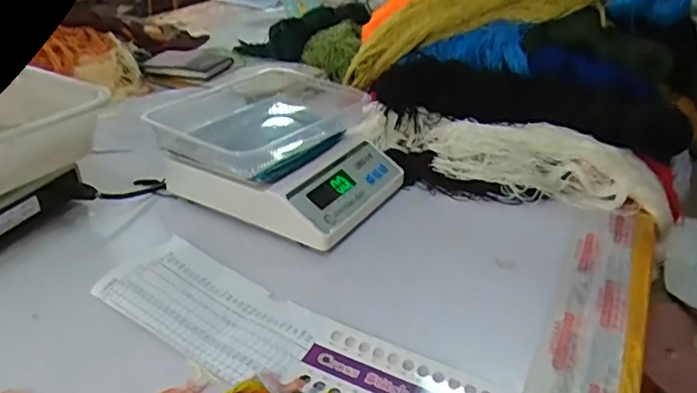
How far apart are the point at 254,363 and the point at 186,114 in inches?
24.46

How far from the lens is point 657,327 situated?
142.8 cm

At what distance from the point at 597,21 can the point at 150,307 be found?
27.27 inches

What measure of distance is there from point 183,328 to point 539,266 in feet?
1.262

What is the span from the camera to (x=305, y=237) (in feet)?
2.061

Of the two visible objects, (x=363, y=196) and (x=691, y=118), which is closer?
(x=363, y=196)

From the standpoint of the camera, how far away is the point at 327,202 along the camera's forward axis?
2.155 ft

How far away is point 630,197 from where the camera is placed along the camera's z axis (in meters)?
0.743

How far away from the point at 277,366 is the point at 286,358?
11 millimetres

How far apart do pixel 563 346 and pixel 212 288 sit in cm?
33.9

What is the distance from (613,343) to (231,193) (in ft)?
1.398

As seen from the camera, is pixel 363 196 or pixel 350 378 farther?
pixel 363 196

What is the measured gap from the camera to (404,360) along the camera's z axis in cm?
49.0

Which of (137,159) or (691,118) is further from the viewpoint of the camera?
(691,118)

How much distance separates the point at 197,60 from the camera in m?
1.022

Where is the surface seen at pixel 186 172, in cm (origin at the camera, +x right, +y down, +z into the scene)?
(-19.5, -2.8, 69.0)

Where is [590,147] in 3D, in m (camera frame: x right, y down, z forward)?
(0.318, -0.064, 0.754)

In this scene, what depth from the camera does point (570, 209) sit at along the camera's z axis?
731 mm

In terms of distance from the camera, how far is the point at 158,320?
524 millimetres

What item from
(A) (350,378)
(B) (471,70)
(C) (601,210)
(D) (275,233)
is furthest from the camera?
(B) (471,70)

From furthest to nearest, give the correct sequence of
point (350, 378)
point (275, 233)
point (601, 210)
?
1. point (601, 210)
2. point (275, 233)
3. point (350, 378)

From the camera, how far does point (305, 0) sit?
1.418 metres

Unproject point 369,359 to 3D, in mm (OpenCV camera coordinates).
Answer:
(18, 138, 487)
